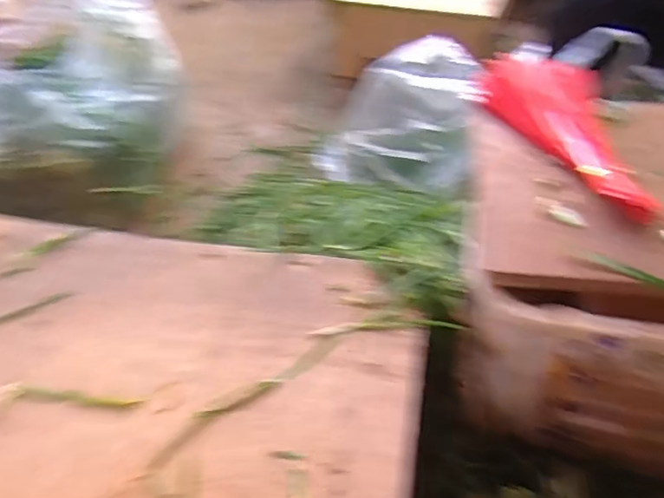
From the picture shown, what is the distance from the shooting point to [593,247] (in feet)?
2.13

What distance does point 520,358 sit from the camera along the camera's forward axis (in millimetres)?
642

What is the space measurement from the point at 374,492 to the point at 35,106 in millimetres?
988

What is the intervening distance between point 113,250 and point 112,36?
64.2 centimetres

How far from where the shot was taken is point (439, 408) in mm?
701

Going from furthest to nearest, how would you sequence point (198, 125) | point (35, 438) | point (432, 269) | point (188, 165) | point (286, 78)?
point (286, 78), point (198, 125), point (188, 165), point (432, 269), point (35, 438)

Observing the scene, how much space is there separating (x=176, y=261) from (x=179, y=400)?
0.719 feet

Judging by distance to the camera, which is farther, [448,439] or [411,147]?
[411,147]

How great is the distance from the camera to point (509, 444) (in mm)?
757

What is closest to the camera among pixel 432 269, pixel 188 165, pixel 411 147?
pixel 432 269

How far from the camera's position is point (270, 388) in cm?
60.9

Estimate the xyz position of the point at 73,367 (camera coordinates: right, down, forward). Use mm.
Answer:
(-300, 137, 634)

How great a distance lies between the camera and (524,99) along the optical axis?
771 millimetres

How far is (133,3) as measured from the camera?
1264 millimetres

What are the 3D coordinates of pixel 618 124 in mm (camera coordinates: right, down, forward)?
(436, -189, 833)

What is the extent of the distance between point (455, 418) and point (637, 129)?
1.639ft

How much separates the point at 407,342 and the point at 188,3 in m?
1.92

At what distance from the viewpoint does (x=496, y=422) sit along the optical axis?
0.68 metres

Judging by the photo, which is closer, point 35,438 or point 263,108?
point 35,438

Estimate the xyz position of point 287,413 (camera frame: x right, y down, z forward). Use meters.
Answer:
(-0.048, 0.176, 0.585)

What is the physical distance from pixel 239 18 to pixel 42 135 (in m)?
1.22

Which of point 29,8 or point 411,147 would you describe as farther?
point 29,8

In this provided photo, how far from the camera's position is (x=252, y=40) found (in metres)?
2.02
